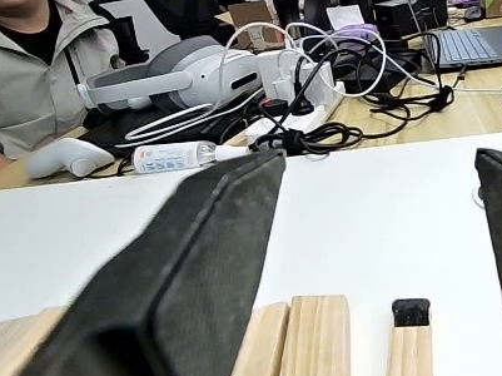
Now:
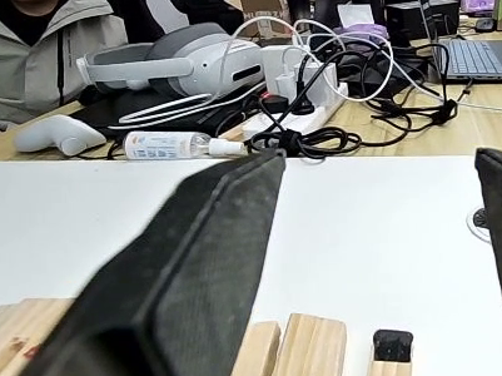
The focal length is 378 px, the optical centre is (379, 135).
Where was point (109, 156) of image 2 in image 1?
[119, 172]
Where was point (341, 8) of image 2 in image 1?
[330, 11]
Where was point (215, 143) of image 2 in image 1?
[221, 150]
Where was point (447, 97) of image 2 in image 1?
[442, 84]
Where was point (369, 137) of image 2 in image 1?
[370, 129]
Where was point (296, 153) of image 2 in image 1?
[300, 151]
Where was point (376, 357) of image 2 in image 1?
[396, 324]
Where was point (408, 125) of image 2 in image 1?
[407, 115]
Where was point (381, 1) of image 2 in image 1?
[368, 1]
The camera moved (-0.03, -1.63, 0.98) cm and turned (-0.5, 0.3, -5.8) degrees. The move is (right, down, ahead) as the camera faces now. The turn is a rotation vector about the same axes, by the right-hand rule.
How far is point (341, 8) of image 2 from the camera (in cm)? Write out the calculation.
Same point in image 1: (330, 11)
Lens distortion: small
Without the rotation = (330, 11) rotated by (0.5, -0.3, 5.8) degrees = (341, 3)
Parallax in y = 3 - 8 = -5 px, too small to triangulate
Estimated depth: about 100.1 cm
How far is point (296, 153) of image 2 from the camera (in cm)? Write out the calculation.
Same point in image 1: (300, 151)
Lens distortion: small
Without the rotation = (300, 151) rotated by (0.5, -0.3, 5.8) degrees = (297, 140)
Parallax in y = 140 - 153 = -13 px
Pixels from centre = 140 - 135 = 5 px
Depth = (focal length * move down - pixels from centre * move ahead) / parallax = (378 * (-1.63) - 5 * 0.98) / (-13) = (-616.14 - 4.9) / (-13) = -621.04 / (-13) = 47.8 cm
